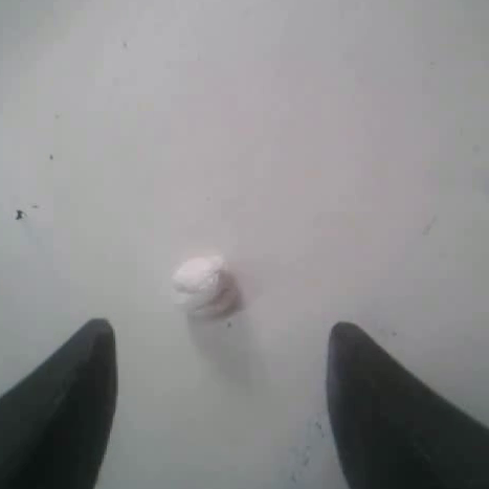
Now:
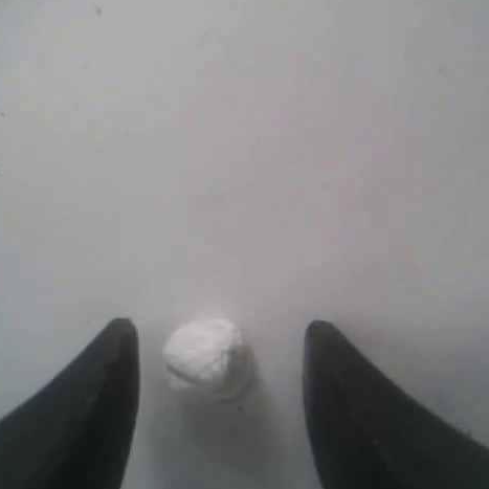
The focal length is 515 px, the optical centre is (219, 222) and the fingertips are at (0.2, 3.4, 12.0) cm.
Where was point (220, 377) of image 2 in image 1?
[213, 294]
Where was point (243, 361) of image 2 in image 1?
[230, 284]
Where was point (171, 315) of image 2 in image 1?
[176, 254]
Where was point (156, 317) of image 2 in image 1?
[165, 256]
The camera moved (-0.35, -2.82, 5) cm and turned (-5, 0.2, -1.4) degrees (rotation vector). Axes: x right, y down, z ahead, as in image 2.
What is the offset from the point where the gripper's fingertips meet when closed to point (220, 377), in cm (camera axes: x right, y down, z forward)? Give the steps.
Match in image 1: (213, 294)
Lens distortion: small
Without the rotation = (213, 294) rotated by (5, -0.2, 1.4) degrees = (210, 248)
Parallax in y = 248 - 377 = -129 px
Pixels from centre = 248 - 222 = 26 px
Depth = (focal length * move down - pixels from centre * move ahead) / parallax = (515 * (-2.82) - 26 * 5) / (-129) = (-1452.3 - 130) / (-129) = -1582.3 / (-129) = 12.3 cm
Right of the camera = (x - centre x) * depth / focal length = (220 - 219) * 12.3 / 515 = 0.0 cm
Down from the camera = (y - centre y) * depth / focal length = (377 - 222) * 12.3 / 515 = 3.7 cm
From the fingertips = (right, down, depth) - fingertips = (0.0, 3.7, 12.3) - (0.2, 3.4, 12.0) = (-0.2, 0.3, 0.3) cm
Would closing now pinch that exact spot? yes
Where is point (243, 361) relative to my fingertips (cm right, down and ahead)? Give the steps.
Match in image 1: (230, 284)
Lens distortion: small
Without the rotation = (230, 284) rotated by (5, -0.2, 1.4) degrees = (227, 239)
Parallax in y = 239 - 361 = -122 px
Pixels from centre = 239 - 222 = 17 px
Depth = (focal length * move down - pixels from centre * move ahead) / parallax = (515 * (-2.82) - 17 * 5) / (-122) = (-1452.3 - 85) / (-122) = -1537.3 / (-122) = 12.6 cm
Right of the camera = (x - centre x) * depth / focal length = (243 - 219) * 12.6 / 515 = 0.6 cm
Down from the camera = (y - centre y) * depth / focal length = (361 - 222) * 12.6 / 515 = 3.4 cm
From the fingertips = (right, down, depth) - fingertips = (0.6, 3.4, 12.6) - (0.2, 3.4, 12.0) = (0.4, 0.0, 0.6) cm
Would closing now pinch that exact spot? maybe
